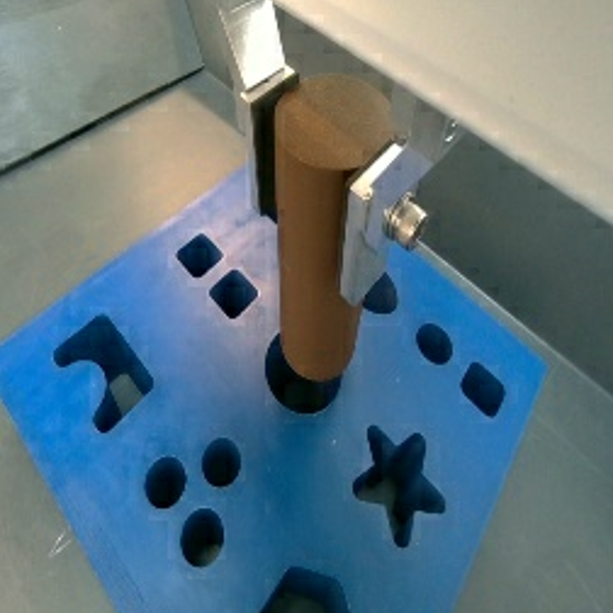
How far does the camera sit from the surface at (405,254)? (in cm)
26.6 centimetres
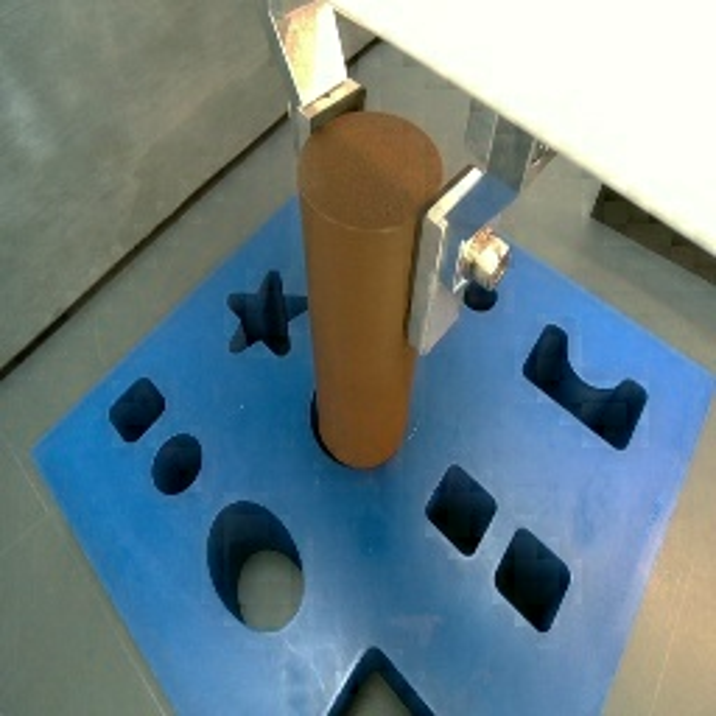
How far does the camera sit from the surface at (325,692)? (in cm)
15.4 centimetres
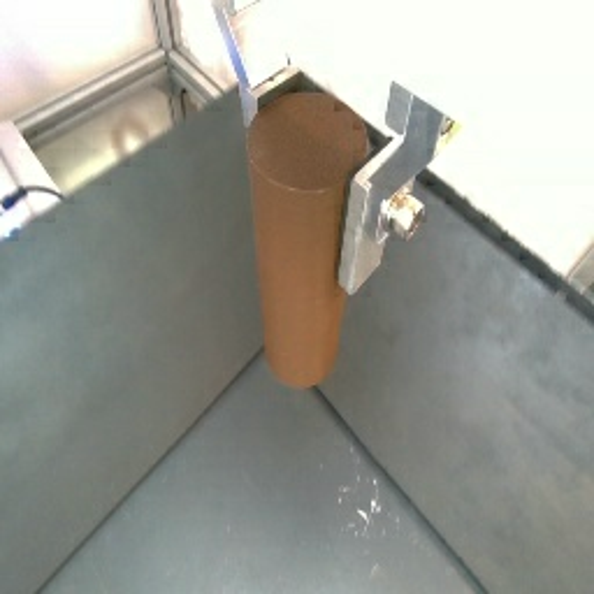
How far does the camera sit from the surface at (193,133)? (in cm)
37.0 centimetres
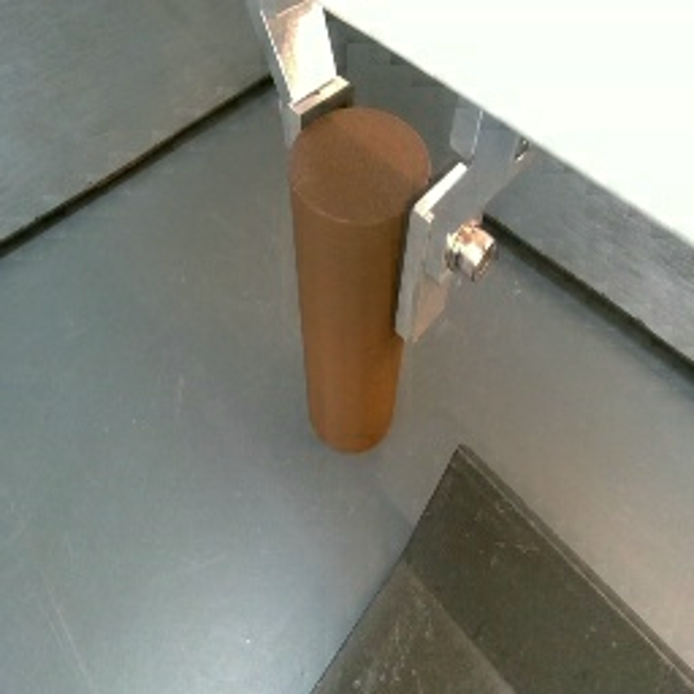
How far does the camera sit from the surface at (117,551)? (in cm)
16.9 centimetres
